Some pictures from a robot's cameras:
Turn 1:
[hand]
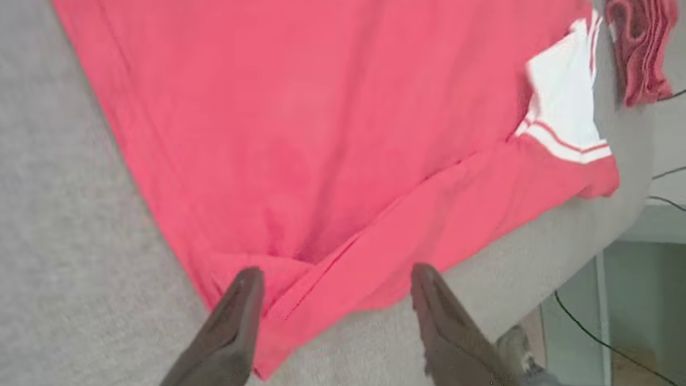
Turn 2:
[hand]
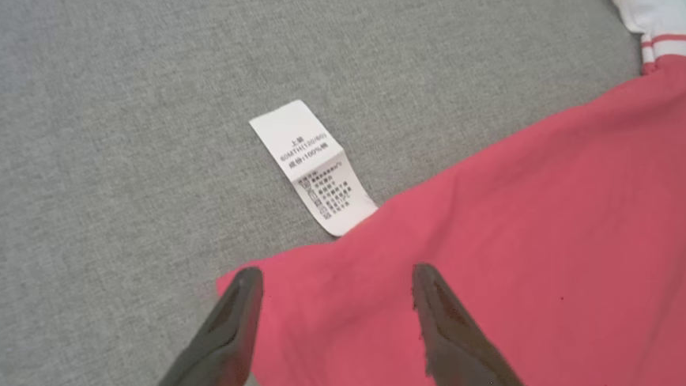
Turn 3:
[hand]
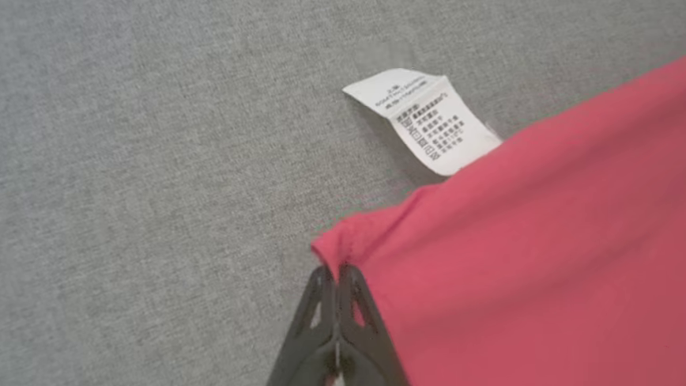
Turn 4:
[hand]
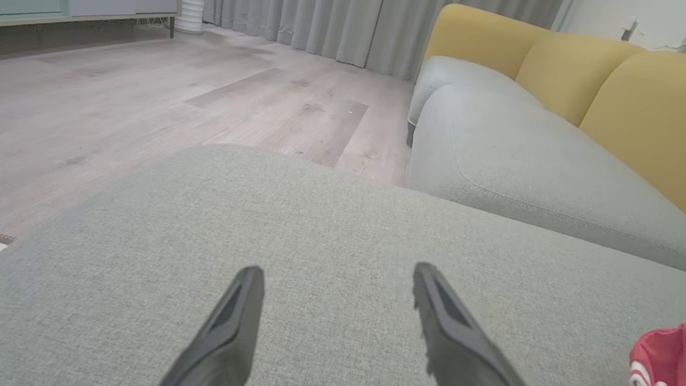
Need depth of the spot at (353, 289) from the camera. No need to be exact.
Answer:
approximately 282mm
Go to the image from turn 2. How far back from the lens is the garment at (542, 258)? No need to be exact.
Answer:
approximately 173mm
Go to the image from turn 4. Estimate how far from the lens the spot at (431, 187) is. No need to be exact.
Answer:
approximately 814mm
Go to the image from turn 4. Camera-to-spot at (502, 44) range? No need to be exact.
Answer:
approximately 2741mm
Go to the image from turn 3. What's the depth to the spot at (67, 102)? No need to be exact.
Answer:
approximately 142mm
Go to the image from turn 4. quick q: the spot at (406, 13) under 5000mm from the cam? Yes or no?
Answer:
yes
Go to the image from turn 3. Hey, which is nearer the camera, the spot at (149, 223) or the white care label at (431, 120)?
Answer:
the spot at (149, 223)
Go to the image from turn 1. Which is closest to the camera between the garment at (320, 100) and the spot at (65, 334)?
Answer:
the spot at (65, 334)
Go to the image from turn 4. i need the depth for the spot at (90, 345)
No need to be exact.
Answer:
approximately 202mm
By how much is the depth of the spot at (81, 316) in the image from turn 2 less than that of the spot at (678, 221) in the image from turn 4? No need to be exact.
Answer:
613mm
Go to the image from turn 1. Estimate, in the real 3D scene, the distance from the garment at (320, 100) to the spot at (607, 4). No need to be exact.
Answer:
approximately 404mm
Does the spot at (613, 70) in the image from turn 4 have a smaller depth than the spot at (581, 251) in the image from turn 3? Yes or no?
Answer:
no
